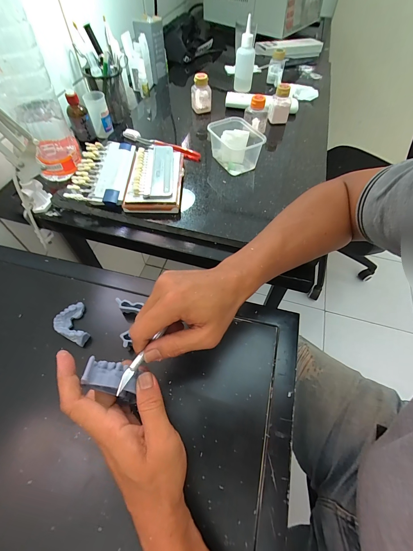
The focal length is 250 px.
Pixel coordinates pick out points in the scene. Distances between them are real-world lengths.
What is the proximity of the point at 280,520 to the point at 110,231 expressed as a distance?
482mm

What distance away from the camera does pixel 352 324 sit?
1191 mm

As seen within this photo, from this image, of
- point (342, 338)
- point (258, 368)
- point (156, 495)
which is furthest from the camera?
point (342, 338)

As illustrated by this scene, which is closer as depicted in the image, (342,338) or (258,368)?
(258,368)

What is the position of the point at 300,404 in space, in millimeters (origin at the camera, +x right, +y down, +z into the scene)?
(180, 246, 484)

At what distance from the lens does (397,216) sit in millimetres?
277

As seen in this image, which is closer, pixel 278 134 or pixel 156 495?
pixel 156 495

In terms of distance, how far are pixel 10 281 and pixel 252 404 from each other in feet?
1.465

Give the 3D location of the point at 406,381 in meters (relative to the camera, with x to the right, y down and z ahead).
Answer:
(0.843, 0.446, 1.067)

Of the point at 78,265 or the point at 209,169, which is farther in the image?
the point at 209,169

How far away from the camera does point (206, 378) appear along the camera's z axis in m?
0.360

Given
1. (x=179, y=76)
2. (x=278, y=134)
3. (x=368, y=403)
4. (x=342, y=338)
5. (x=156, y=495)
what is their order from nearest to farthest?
(x=156, y=495) → (x=368, y=403) → (x=278, y=134) → (x=179, y=76) → (x=342, y=338)

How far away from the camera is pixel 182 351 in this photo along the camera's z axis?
0.859 ft

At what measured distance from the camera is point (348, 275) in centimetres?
131.4

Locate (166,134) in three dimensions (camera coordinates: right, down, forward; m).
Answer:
(-0.094, -0.327, 0.588)

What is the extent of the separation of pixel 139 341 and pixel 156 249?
211mm

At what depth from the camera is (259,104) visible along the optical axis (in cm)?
53.6

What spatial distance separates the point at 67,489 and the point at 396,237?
0.473 metres

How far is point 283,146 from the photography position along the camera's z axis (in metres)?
0.557

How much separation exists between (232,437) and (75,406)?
0.200m

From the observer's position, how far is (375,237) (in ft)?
1.043

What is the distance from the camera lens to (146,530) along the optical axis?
218mm

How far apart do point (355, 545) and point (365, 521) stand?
0.271 feet
